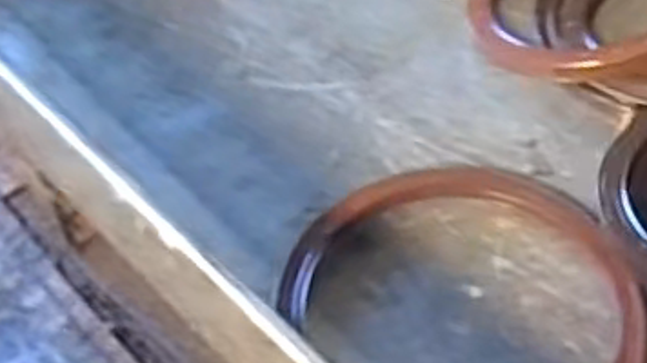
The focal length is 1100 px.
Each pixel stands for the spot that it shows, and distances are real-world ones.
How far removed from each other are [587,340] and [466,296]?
0.219ft

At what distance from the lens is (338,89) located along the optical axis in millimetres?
666

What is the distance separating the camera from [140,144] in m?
0.632

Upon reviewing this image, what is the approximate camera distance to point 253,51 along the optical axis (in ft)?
2.249

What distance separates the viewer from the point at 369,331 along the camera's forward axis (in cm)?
55.6

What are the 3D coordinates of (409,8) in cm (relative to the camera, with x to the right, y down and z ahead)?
(5.6, -11.2, 70.6)

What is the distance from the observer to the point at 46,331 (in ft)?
2.463

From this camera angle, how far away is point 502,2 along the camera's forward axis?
69.2 cm

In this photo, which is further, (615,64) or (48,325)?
(48,325)

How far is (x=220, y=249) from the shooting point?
58.3cm

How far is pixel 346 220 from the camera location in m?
0.593

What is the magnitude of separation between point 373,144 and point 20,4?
0.796ft

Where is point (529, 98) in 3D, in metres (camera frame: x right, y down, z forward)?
(0.124, -0.050, 0.648)

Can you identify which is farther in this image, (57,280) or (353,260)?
(57,280)

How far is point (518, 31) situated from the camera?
66.6 cm

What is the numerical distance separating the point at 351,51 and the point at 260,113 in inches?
2.90

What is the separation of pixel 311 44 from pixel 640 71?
8.00 inches

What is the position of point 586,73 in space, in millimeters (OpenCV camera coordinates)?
(151, -62, 621)

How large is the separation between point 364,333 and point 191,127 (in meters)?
0.170

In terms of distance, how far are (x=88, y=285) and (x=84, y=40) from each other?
0.169 meters
